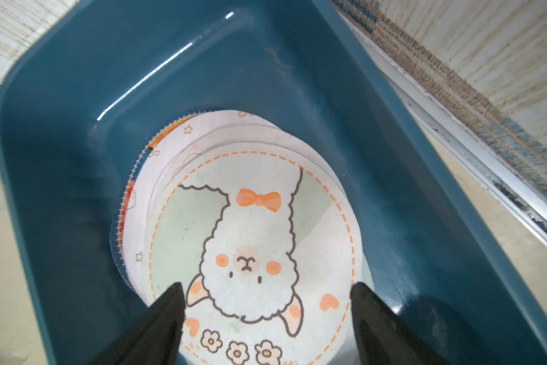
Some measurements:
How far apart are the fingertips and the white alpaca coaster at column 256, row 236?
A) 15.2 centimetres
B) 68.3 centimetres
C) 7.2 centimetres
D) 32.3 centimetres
C) 7.2 centimetres
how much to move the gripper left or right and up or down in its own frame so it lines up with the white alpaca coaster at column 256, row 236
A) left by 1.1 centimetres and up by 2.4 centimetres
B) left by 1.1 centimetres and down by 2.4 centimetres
B) left by 1.1 centimetres and down by 2.4 centimetres
